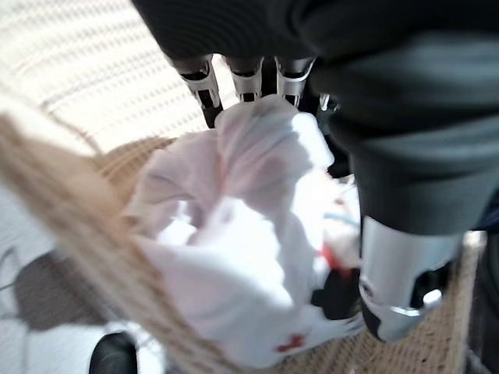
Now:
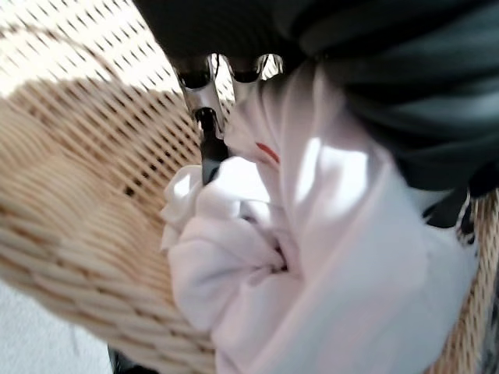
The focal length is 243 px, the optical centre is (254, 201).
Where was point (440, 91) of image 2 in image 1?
on the gripper
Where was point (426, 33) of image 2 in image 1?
on the gripper
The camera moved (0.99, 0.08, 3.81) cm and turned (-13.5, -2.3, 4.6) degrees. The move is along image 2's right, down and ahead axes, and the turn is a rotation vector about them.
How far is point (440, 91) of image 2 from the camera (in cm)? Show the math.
Match in image 1: it moves with the camera, so can't triangulate
Estimated depth ≈ 5.0 cm
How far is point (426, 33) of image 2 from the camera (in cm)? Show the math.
Match in image 1: it moves with the camera, so can't triangulate
Estimated depth ≈ 4.4 cm
